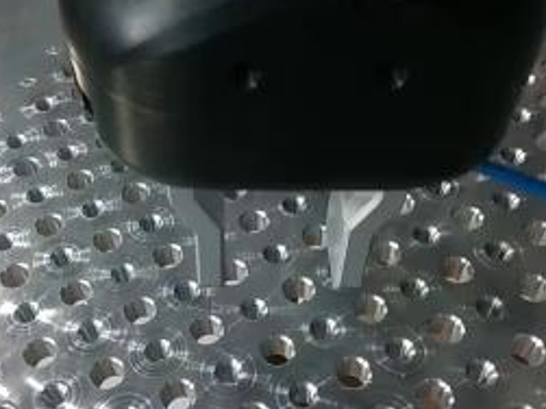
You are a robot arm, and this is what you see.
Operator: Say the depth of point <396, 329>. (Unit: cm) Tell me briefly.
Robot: About 18 cm.
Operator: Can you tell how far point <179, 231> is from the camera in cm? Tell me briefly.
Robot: It's roughly 20 cm from the lens.
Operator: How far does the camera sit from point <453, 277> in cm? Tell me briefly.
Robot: Around 19 cm.
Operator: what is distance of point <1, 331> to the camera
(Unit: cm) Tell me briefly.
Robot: Point <1, 331> sits about 18 cm away.
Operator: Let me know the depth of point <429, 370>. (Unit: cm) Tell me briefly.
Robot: It's about 17 cm away.
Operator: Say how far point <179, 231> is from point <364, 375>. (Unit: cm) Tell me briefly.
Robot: approx 7 cm
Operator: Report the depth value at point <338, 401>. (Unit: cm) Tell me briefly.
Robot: 16 cm, roughly.
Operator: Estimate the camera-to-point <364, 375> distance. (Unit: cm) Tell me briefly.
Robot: The depth is 17 cm.
